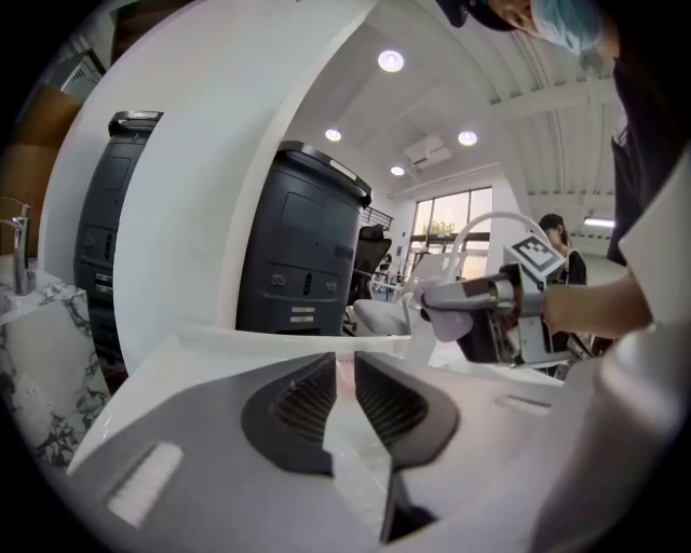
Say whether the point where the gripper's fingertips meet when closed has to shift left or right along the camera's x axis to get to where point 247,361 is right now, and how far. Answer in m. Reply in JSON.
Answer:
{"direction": "left", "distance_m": 0.146}

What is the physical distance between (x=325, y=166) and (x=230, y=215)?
1.471 feet

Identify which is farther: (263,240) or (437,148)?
(437,148)

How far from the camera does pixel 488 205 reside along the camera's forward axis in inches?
156.44

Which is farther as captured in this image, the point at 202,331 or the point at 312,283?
the point at 312,283

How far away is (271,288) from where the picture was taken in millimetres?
523

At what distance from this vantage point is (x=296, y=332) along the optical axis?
23.86 inches

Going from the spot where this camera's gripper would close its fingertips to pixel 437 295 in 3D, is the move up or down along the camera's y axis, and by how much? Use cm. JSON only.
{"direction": "up", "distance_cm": 2.9}

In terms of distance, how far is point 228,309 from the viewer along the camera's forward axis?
31.0cm

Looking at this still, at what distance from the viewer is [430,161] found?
4.604 metres

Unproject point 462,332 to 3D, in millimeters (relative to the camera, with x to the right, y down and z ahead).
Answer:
(139, 70, 166)

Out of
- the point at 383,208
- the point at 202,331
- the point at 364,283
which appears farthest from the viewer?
the point at 383,208

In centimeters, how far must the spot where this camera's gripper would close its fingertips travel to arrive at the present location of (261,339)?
18.0

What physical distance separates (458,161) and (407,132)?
1.985 metres

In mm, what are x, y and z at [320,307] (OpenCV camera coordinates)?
(-113, 136, 662)

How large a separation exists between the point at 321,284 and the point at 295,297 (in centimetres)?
11.9

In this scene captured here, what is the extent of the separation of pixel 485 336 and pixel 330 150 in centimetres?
652.5

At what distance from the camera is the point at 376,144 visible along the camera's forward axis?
4.702 metres

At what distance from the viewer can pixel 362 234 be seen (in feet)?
5.625

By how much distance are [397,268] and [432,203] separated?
3.069 meters

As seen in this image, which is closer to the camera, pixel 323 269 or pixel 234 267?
pixel 234 267

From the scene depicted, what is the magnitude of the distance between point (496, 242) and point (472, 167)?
8.160 ft

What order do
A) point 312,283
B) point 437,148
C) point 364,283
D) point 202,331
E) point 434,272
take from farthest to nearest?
point 437,148 > point 364,283 > point 434,272 > point 312,283 > point 202,331

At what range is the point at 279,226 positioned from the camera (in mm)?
509

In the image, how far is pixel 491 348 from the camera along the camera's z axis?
15.2 centimetres

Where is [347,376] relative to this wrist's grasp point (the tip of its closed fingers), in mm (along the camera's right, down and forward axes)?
(-8, 102, 114)

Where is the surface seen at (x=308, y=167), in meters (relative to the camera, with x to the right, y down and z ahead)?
(-0.143, -0.392, 0.523)
